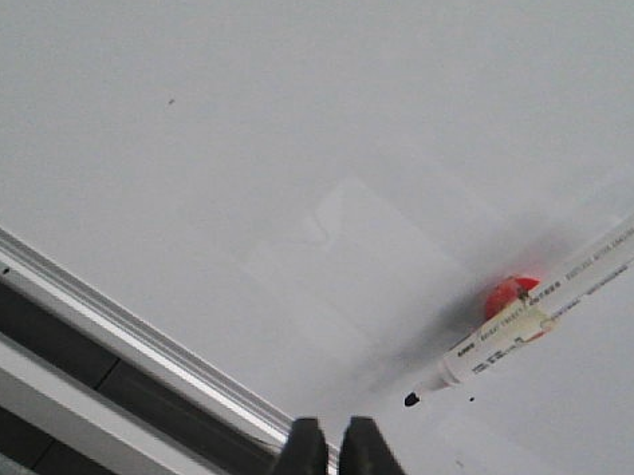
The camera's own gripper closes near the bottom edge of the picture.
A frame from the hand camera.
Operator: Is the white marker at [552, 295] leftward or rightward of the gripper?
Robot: right
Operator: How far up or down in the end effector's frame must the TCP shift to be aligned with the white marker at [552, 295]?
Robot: 0.021 meters down
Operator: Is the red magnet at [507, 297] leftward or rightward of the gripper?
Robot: right
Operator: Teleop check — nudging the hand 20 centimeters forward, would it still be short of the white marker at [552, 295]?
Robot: no
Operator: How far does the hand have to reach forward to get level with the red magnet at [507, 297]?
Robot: roughly 0.144 meters
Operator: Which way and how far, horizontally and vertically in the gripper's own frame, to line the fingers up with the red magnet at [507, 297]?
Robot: 0.070 meters right, then 0.027 meters down
